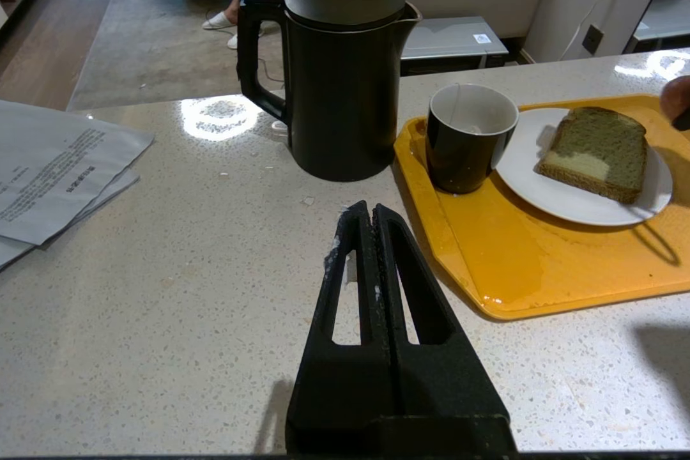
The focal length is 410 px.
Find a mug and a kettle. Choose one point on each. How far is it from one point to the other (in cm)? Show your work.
Mug: pixel (472, 112), depth ≈ 46.9 cm
Kettle: pixel (344, 36), depth ≈ 36.5 cm
Offset across the image ≈ 15.3 cm
Depth offset = 46.9 − 36.5 = 10.4 cm
Total distance = √(offset across the image² + depth offset²) = √(15.3² + 10.4²) = 18.5 cm
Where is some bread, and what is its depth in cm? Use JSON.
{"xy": [594, 160], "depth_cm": 47.9}
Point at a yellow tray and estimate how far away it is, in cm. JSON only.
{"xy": [534, 264], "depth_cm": 41.9}
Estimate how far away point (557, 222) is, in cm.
45.3
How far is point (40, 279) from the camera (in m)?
0.411
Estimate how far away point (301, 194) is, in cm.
48.2
